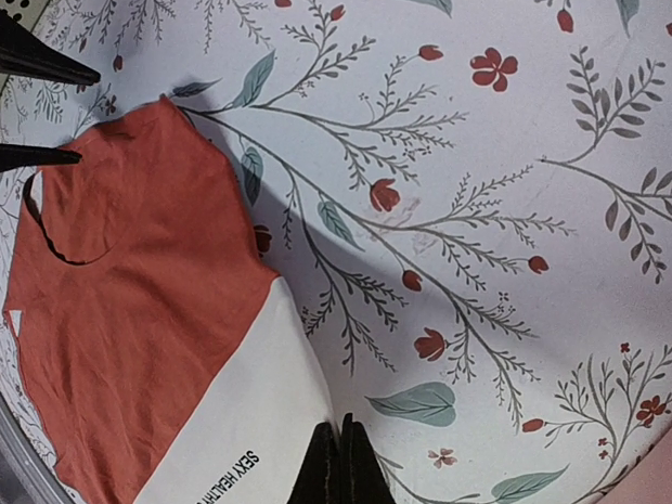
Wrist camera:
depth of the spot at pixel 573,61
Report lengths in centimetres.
9.9 cm.
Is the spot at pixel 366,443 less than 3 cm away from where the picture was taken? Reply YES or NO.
NO.
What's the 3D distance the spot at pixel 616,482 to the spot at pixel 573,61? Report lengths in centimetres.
16.7 cm.
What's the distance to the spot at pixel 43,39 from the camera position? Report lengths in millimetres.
206 mm.
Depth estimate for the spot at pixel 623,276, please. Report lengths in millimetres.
101 mm.
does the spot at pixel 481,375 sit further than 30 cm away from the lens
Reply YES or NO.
NO.
